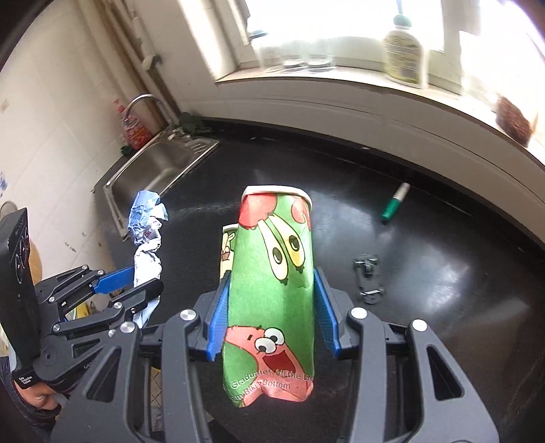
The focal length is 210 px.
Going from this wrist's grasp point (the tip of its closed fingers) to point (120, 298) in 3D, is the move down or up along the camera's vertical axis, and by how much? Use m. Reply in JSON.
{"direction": "down", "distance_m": 0.021}

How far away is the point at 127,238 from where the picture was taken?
0.443 metres

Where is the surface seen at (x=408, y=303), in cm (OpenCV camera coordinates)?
(18.2, 10.7, 22.5)

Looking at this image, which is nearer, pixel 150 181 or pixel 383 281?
pixel 383 281

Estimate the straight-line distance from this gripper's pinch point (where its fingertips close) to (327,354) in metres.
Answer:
0.170

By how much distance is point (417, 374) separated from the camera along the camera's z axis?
0.042 meters

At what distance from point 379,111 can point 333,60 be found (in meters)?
0.150

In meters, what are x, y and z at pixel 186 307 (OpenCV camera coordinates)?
(-0.143, 0.138, 0.303)

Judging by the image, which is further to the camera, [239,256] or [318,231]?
[318,231]

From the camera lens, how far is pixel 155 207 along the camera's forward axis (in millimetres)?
176

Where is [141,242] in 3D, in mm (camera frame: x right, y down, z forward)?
(-123, 17, 167)

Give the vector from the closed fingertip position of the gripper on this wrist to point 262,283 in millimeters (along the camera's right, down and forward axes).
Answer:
(-6, -8, -30)

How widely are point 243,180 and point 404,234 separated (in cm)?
33.3

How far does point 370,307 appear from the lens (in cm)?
24.0

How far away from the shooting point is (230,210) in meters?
0.401

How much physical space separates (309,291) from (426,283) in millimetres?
244

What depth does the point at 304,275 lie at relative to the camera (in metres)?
0.101

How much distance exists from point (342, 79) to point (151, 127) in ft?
3.065

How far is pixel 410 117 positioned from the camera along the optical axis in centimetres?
24.7

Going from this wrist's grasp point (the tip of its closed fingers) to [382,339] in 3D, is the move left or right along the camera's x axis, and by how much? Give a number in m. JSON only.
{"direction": "right", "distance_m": 0.037}

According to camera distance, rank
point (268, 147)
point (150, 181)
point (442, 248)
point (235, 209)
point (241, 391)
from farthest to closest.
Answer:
point (150, 181), point (268, 147), point (235, 209), point (442, 248), point (241, 391)

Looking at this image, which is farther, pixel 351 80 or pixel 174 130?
pixel 174 130

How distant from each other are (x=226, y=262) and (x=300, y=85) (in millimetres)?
363

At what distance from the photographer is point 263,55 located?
0.352 metres

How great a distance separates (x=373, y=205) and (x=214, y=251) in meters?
0.285

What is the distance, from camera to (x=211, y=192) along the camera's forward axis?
0.449 meters

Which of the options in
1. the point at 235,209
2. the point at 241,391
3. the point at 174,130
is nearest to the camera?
the point at 241,391
